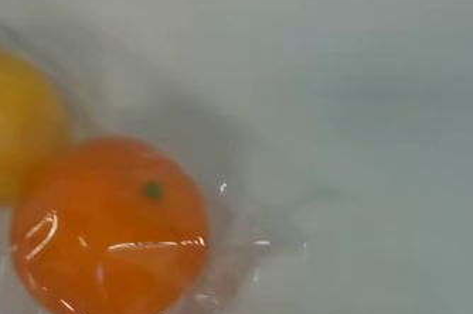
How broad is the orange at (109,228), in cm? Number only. 7.5
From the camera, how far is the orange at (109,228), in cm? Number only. 32.2
